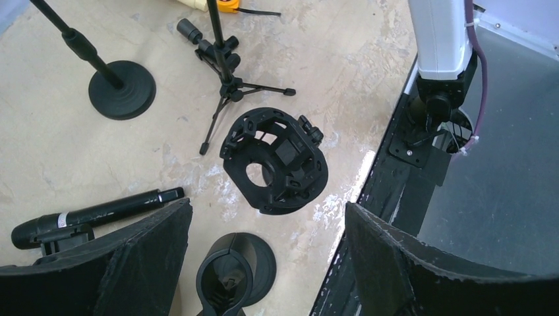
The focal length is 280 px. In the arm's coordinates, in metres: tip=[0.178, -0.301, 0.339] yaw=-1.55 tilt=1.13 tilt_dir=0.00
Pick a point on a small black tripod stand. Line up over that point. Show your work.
Small black tripod stand: pixel (225, 89)
Where the gripper would land: (267, 231)
Gap right in the image ≈ -0.070 m
Gap up in the image ≈ 0.214 m
Image right, in the arm's axes = (cos(yaw), sin(yaw)) = (cos(-1.55), sin(-1.55)) = (0.021, -1.000)
Image up, in the arm's axes = (-sin(yaw), cos(yaw)) = (1.000, 0.021)
Move = gap right × image right + gap up × image up = -0.070 × (0.021, -1.000) + 0.214 × (1.000, 0.021) = (0.213, 0.074) m
Goal = tip + move = (0.178, -0.301) + (0.213, 0.074) = (0.391, -0.227) m
Length of the move = √(0.213² + 0.074²) = 0.225 m
Already lined up (within 0.02 m)? 0.225 ≥ 0.02, so no
